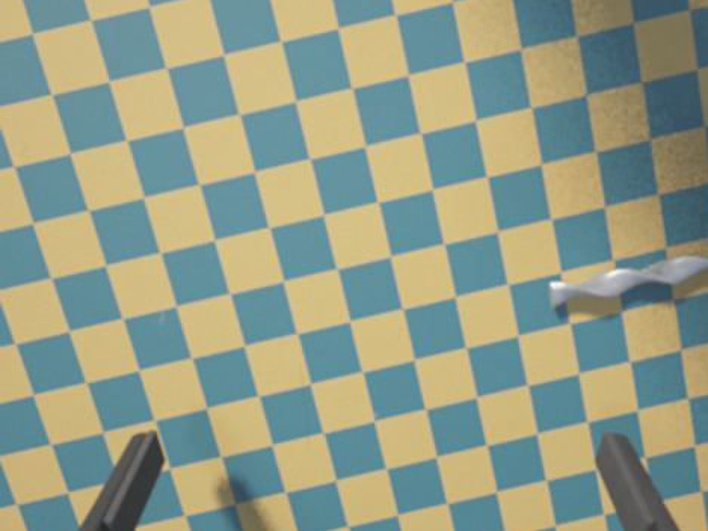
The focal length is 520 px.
Input: How far should the end effector advance along its axis to be level with point [601, 497]?
Output: Approx. 0.3 inches
Input: how far r the fingers from the drill bit
Output: Approx. 3.2 inches
Input: Which is in closer range of the fingertips, point [364, 83] or point [298, 484]?
Output: Point [298, 484]
Input: The gripper needs to line up with point [601, 497]; what side-to-side move does that take?
Output: Right: 2.4 inches
